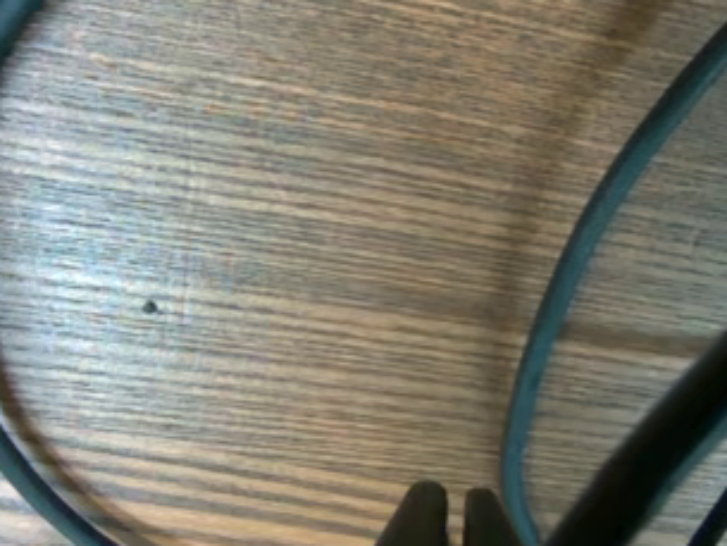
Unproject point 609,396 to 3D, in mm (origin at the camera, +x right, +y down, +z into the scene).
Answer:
(44, 22, 133)

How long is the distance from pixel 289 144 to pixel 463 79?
2.7 centimetres

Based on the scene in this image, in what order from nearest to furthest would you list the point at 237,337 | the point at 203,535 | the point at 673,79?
the point at 673,79, the point at 237,337, the point at 203,535

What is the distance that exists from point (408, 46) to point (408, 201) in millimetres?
23

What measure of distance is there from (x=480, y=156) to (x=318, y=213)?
0.086ft

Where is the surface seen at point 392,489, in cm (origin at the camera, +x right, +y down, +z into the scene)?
(0.6, 4.1, 14.6)

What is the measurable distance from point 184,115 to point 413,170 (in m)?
0.03

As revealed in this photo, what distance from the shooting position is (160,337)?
13.3cm

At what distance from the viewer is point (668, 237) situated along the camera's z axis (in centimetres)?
11.8

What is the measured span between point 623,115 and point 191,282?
0.07 m

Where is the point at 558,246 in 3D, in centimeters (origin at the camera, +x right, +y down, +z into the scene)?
(3.1, -0.4, 12.0)

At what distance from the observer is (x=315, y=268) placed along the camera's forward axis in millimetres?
125

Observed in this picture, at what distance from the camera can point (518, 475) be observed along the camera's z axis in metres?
0.14

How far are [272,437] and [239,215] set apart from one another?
43 mm

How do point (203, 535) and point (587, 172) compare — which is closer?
point (587, 172)

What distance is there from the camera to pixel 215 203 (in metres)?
0.12

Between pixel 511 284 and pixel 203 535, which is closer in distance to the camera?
pixel 511 284

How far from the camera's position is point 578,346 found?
0.422ft

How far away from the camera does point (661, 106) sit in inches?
4.22

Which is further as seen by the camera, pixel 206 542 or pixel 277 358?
pixel 206 542

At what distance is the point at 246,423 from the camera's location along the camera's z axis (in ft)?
0.46

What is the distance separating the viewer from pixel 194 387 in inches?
5.41

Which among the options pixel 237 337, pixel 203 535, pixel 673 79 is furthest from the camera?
pixel 203 535
